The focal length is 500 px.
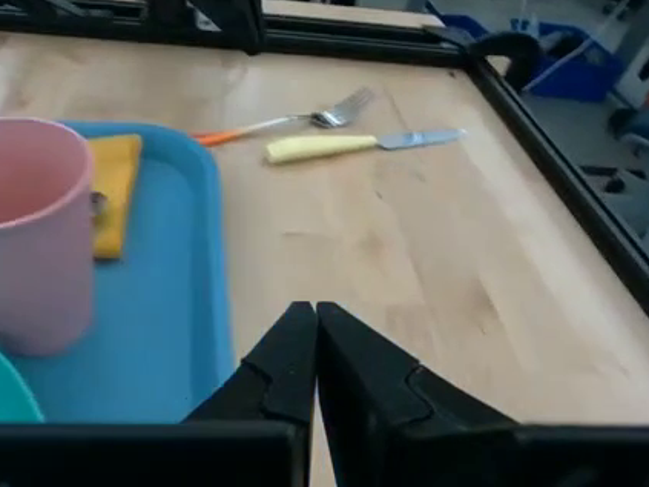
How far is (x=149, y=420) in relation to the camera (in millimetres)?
255

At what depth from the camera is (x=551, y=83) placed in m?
2.757

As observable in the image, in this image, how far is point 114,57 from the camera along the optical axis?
52.1cm

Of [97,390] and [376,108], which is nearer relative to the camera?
[97,390]

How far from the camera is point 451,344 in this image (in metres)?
0.327

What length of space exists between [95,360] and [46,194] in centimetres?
9.4

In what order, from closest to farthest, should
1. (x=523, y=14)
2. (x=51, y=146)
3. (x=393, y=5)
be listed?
(x=51, y=146), (x=393, y=5), (x=523, y=14)

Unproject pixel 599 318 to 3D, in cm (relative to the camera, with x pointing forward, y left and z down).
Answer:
(37.0, -18.8, 5.2)

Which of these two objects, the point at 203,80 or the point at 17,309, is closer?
the point at 17,309

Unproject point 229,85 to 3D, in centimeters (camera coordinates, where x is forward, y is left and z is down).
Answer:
(52.0, 10.2, -16.8)

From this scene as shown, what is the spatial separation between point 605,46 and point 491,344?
3.251 meters

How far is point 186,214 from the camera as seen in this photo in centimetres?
35.8

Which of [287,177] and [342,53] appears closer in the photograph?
[287,177]

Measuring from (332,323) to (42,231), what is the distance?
0.158m

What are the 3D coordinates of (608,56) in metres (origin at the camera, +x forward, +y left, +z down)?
(2.850, -1.506, -1.005)

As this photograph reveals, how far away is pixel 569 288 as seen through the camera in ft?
1.275

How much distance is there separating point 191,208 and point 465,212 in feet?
0.741

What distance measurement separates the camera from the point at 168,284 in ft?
1.018

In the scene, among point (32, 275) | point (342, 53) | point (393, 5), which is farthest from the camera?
point (393, 5)

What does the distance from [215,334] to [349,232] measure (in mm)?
154

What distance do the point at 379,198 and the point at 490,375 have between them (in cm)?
16.8

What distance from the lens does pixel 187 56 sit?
1.818ft

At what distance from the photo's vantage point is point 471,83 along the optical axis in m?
0.624
